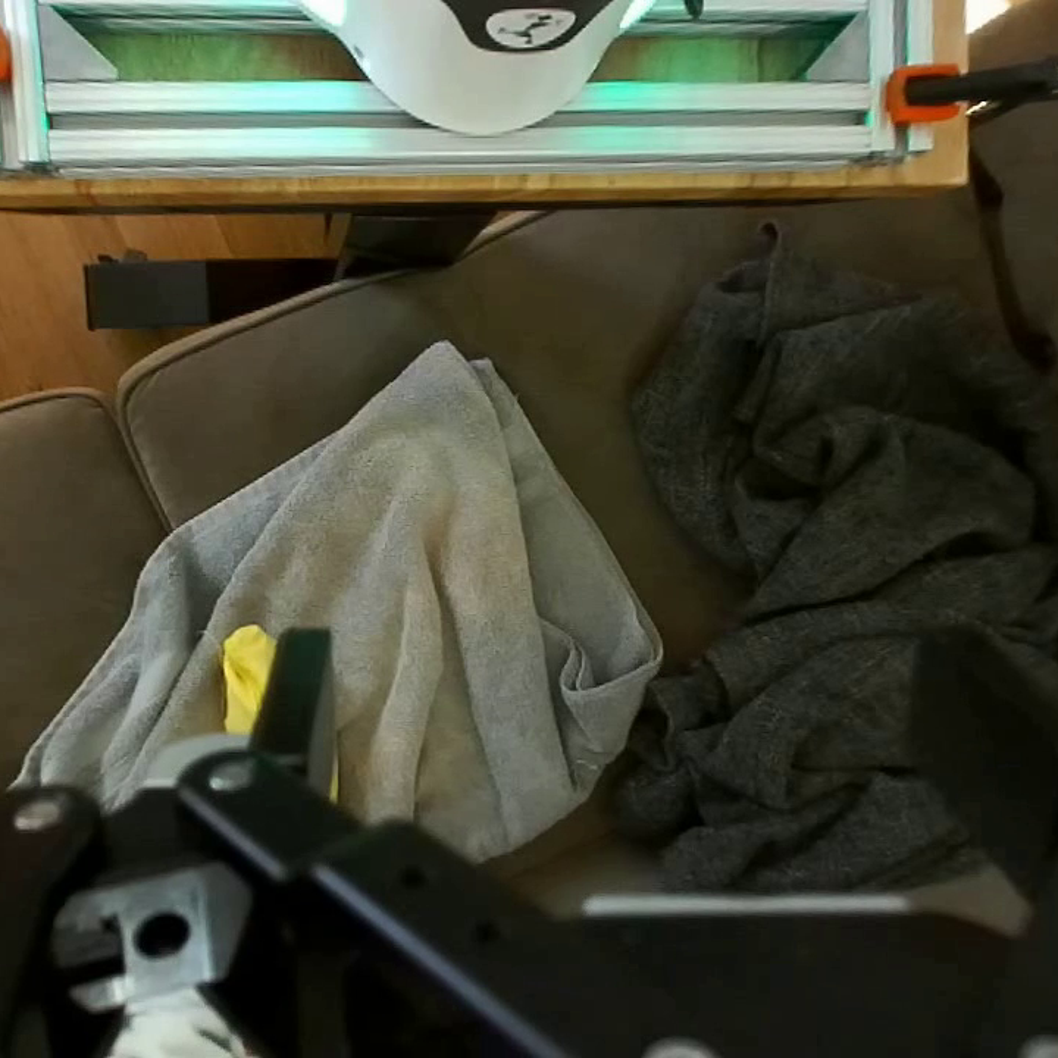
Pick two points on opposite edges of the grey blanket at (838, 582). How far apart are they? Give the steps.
Physical size ≈ 46.3 cm
Edges: (635, 761), (1052, 395)
Apparent size = √((1052 - 635)² + (761 - 395)²) = 555 px
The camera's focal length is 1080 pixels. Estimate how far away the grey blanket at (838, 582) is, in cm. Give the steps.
Depth = focal length · physical size / apparent size = 1080 · 46.3 / 555 = 90.1 cm
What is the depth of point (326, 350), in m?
0.91
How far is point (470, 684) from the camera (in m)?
0.91
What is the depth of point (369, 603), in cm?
89.6
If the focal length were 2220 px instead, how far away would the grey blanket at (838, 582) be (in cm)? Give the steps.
Depth = focal length · physical size / apparent size = 2220 · 46.3 / 555 = 185.2 cm
